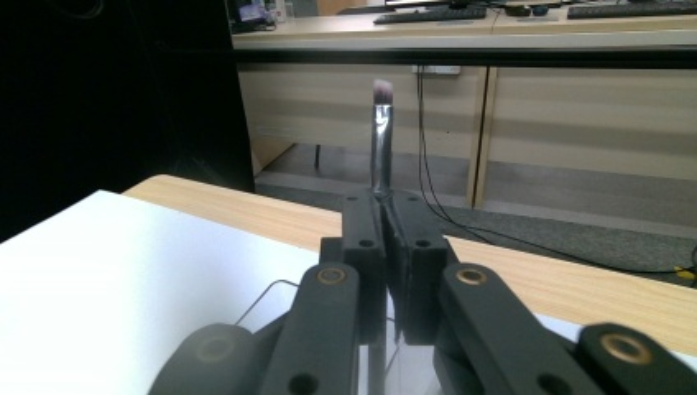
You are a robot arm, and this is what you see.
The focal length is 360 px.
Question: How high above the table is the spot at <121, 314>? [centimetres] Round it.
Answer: 0cm

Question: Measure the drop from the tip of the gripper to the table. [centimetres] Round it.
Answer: 20cm

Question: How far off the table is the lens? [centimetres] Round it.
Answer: 26cm

